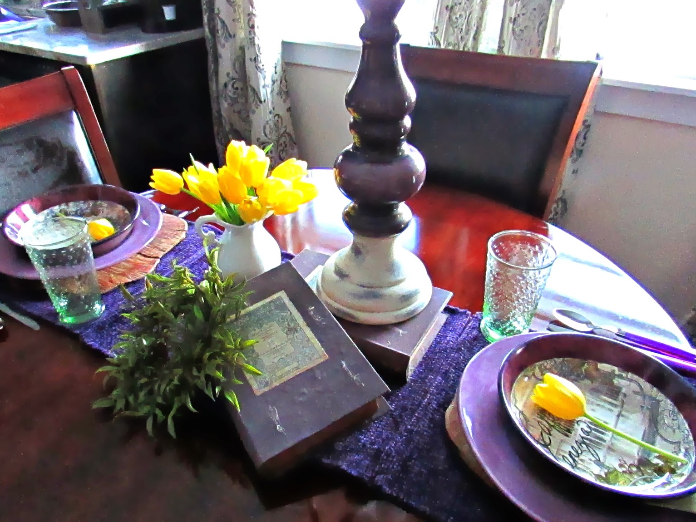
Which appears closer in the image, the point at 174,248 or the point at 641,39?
the point at 174,248

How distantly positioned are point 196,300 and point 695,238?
1485 mm

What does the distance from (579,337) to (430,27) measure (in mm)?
1302

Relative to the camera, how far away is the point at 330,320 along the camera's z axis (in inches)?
23.2

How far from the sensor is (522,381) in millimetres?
573

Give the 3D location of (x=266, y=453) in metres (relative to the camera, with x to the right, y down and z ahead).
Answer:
(-0.08, 0.18, 0.48)

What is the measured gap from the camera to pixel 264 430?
1.64ft

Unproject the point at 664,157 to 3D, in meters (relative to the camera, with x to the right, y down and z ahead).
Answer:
(0.89, -0.29, 1.42)

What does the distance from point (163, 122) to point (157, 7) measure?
407mm

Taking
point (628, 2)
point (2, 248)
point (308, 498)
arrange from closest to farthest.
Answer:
point (308, 498) < point (2, 248) < point (628, 2)

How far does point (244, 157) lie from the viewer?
2.02 ft

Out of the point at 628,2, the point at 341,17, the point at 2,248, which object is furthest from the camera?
the point at 341,17

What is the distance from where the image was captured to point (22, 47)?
1.78m

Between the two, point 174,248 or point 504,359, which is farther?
point 174,248

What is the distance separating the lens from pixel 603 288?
2.65 feet

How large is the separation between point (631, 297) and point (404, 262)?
390 millimetres

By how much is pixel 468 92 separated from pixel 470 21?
0.43 m

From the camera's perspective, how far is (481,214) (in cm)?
102

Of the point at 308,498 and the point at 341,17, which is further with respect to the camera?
the point at 341,17

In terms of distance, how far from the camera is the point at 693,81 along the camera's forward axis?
4.52 ft

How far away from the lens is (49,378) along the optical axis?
64 centimetres

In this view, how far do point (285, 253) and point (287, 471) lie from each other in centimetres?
43

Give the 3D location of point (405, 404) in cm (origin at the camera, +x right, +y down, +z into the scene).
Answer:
(7, 17, 60)
